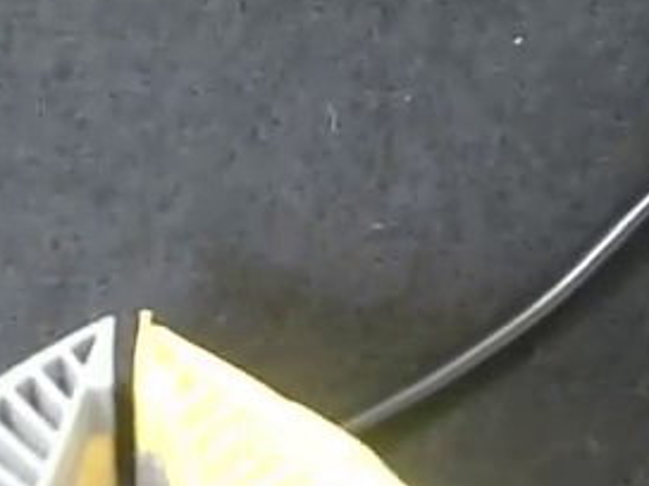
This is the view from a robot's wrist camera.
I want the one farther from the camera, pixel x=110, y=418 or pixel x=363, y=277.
Pixel x=363, y=277.
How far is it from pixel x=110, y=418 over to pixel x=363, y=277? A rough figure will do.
4 centimeters.
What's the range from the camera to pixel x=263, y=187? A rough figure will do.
14 centimeters.
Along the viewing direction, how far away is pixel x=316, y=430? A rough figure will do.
11 centimeters.
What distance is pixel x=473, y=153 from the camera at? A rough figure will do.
14 centimeters.
